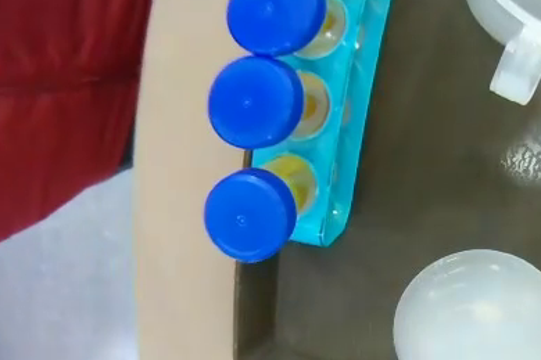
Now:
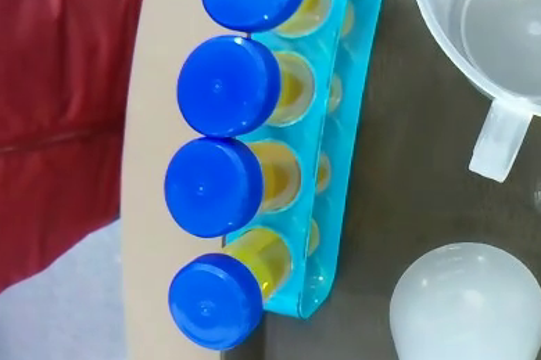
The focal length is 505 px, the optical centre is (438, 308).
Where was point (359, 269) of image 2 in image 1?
[374, 205]
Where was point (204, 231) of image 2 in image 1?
[248, 142]
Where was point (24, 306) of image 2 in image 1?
[10, 283]
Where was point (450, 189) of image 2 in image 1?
[462, 128]
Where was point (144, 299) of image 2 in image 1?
[155, 243]
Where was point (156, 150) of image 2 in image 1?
[173, 93]
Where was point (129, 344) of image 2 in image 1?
[137, 289]
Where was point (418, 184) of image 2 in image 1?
[432, 124]
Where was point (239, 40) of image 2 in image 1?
out of view
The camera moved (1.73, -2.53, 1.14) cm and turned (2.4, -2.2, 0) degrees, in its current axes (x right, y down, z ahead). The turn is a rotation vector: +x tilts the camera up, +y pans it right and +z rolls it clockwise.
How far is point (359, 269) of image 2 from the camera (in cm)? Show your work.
In image 1: (374, 205)
Lens distortion: small
Corrected for the turn = (374, 205) rotated by (-2.4, 2.2, 0) degrees = (394, 227)
Disparity in y = 227 - 269 = -42 px
Pixels from centre = 227 - 308 = -81 px
Depth = (focal length · move down - pixels from centre · move ahead) / disparity = (505 · (-2.53) - (-81) · 1.14) / (-42) = (-1277.65 - (-92.34)) / (-42) = -1185.31 / (-42) = 28.2 cm
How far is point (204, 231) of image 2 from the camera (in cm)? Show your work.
In image 1: (248, 142)
Lens distortion: too large to triangulate
Depth ≈ 15.6 cm
